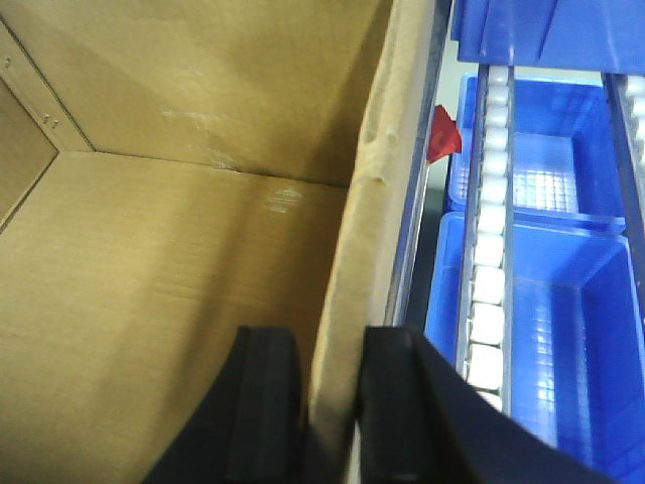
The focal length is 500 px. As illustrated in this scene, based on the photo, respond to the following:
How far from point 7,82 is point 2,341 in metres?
0.180

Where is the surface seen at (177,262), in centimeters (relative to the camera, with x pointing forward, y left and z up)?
(34.3, 9.9, -2.6)

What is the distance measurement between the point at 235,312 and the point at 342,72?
16.1cm

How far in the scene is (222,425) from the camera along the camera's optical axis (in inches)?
3.19

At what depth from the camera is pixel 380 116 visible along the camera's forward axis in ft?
0.469

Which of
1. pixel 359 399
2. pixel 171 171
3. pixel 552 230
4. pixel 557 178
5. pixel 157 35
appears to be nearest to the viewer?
pixel 359 399

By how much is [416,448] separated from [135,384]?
0.260 m

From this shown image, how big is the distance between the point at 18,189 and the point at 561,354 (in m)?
0.808

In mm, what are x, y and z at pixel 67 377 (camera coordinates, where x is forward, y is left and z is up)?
(305, 155, -93)

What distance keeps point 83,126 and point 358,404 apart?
14.36 inches

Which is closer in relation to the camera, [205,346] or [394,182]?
[394,182]

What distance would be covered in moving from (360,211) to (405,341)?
35mm

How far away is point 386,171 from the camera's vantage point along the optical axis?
0.132 metres

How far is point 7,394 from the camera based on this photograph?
0.986ft

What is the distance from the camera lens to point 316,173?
0.367m

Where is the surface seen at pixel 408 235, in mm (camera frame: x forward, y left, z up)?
(404, -71, -9)

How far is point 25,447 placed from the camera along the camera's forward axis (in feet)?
0.934

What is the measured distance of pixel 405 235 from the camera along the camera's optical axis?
0.395 m

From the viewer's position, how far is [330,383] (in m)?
0.105

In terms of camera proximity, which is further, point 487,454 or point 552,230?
point 552,230

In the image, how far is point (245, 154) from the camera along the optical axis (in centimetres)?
36.7

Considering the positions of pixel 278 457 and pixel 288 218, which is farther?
pixel 288 218

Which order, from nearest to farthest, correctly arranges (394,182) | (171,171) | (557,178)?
(394,182) → (171,171) → (557,178)
